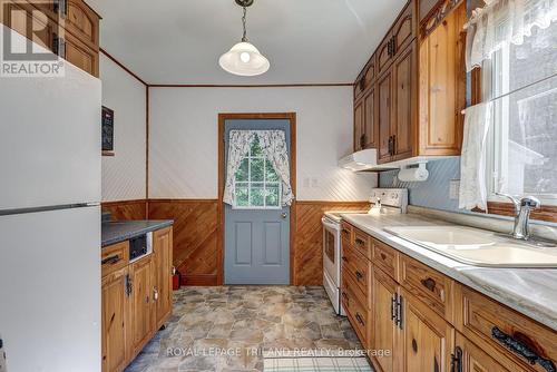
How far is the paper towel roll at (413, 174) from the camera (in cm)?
224.2
